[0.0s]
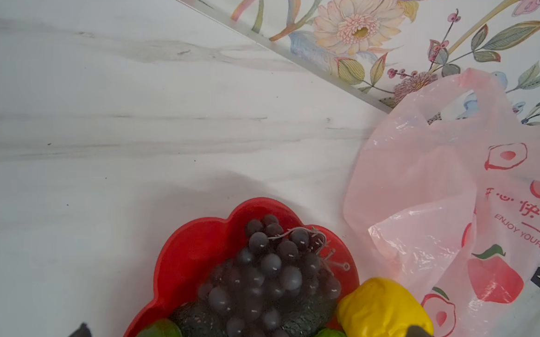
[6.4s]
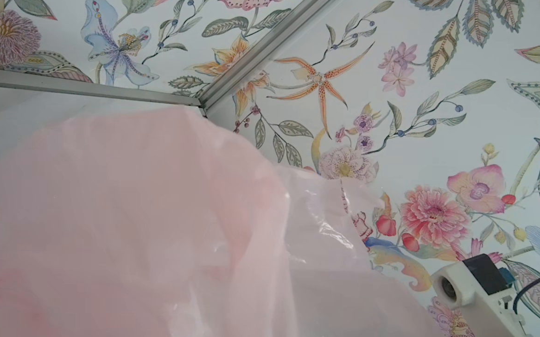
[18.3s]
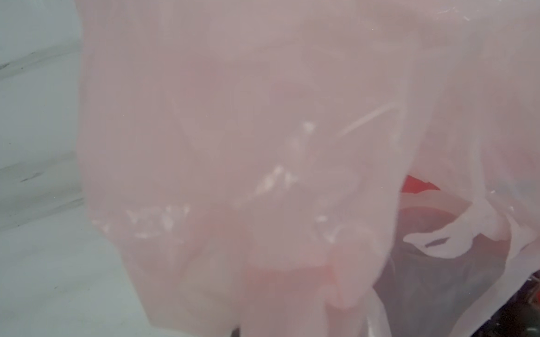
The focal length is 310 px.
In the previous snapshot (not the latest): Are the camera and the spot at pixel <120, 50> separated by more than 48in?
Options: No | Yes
No
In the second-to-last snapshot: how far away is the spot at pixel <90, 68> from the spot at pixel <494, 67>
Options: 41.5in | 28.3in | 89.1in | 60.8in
28.3in
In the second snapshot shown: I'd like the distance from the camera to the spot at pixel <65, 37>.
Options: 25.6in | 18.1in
18.1in
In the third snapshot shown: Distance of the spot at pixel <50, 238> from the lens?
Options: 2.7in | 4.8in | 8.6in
8.6in
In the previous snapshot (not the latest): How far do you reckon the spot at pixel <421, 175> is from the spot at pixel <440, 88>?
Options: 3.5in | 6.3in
6.3in
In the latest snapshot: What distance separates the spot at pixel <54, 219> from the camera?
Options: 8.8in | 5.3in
8.8in
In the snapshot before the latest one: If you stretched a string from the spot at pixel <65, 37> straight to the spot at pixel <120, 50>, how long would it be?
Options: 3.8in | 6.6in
3.8in
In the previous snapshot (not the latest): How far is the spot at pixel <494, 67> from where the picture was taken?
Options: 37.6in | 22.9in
22.9in
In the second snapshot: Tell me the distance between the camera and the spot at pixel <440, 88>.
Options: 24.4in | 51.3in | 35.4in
24.4in
